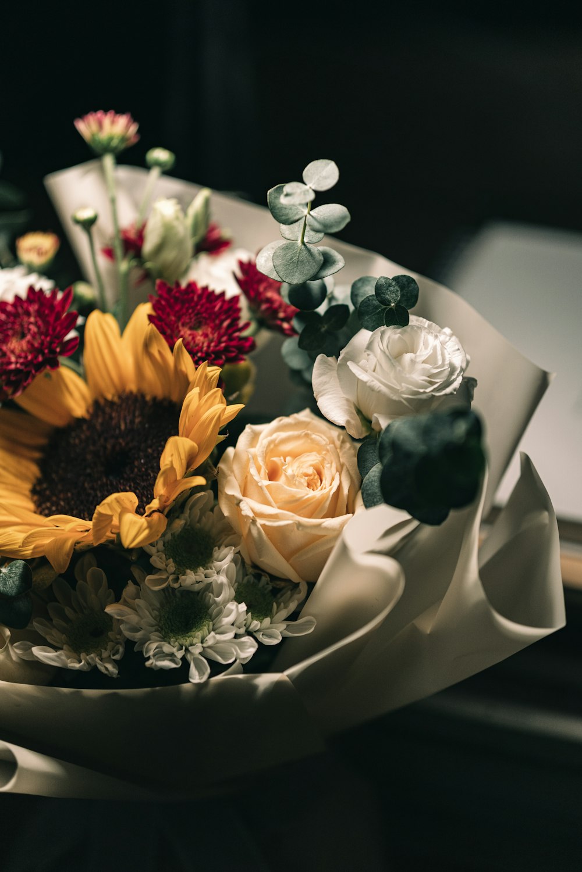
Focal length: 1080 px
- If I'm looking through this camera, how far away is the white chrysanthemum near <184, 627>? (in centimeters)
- Roughly 46.6cm.
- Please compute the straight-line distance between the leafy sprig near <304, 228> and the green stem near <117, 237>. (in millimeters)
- Roughly 133mm in a straight line.
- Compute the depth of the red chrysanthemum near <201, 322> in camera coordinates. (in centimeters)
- I'd say 50.1cm.
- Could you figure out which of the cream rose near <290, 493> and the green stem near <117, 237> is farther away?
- The green stem is farther.
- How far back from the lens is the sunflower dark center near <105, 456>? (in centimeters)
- The sunflower dark center near <105, 456> sits about 51.8cm away.
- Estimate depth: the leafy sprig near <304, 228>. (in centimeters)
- About 47.4cm.
